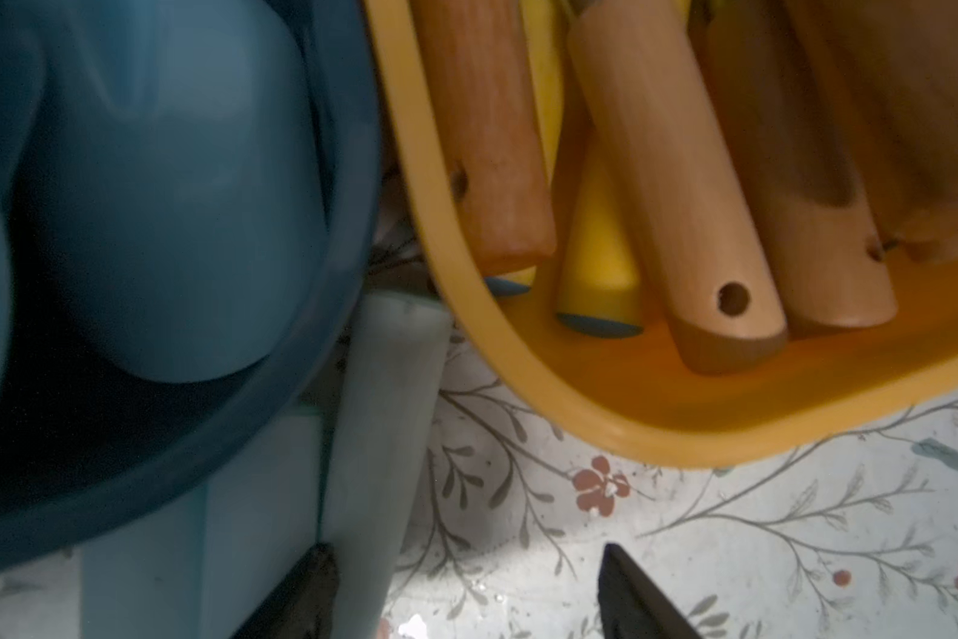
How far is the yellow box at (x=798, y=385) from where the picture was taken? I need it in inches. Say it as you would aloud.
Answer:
Three inches
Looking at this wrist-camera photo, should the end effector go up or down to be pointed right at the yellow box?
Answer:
Up
